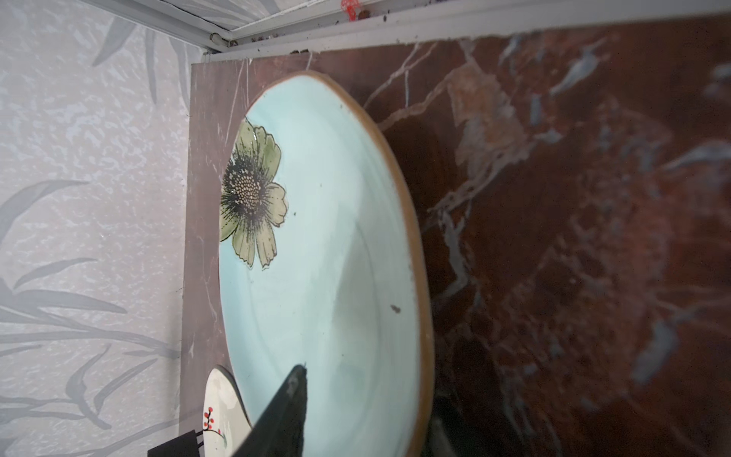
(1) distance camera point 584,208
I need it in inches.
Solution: 2.4
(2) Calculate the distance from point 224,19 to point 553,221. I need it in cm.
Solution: 45.4
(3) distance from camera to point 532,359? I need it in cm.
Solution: 7.0
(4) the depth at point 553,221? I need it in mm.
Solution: 67
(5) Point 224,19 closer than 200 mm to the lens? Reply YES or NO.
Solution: NO.
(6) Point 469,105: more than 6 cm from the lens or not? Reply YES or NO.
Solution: YES.
